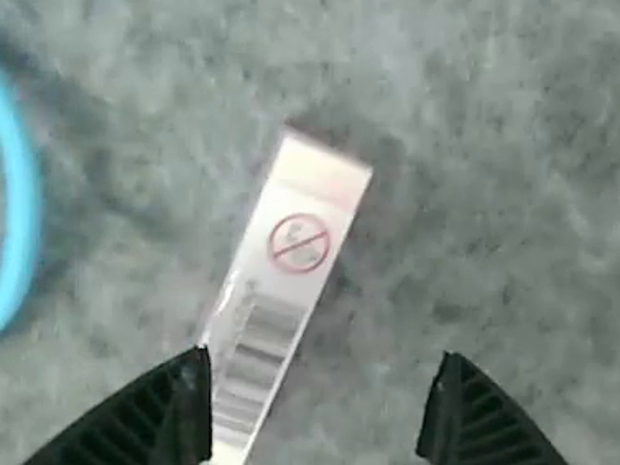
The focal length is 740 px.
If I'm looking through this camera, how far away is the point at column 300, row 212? approx. 14.5 cm
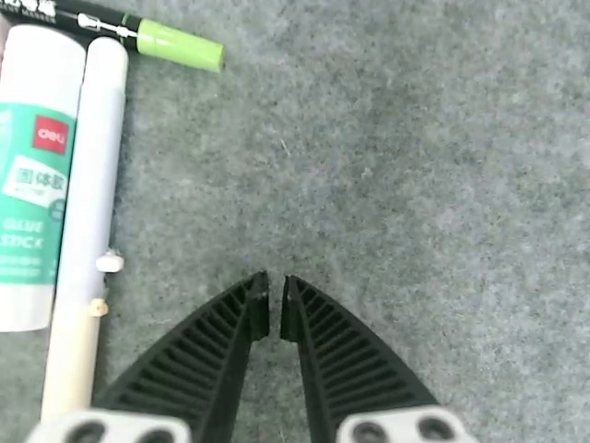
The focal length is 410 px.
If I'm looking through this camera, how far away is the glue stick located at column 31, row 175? approx. 13.9 cm
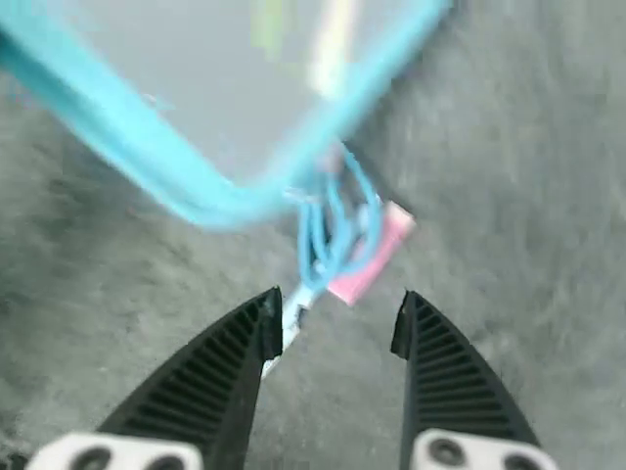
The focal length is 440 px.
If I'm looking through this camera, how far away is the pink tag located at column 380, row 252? approx. 25.1 cm
